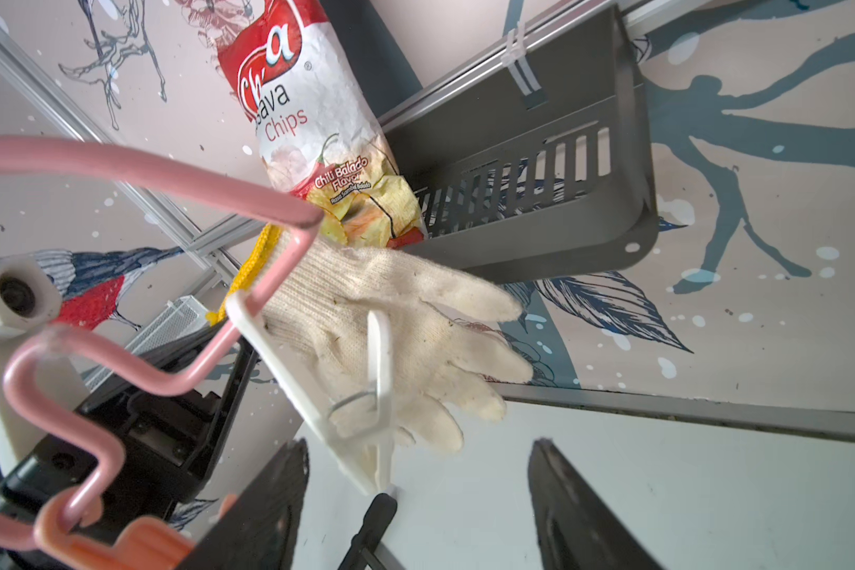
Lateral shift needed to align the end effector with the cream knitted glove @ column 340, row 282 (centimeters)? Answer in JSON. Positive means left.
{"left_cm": 4.2}
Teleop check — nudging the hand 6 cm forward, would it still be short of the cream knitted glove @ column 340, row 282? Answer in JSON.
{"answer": true}
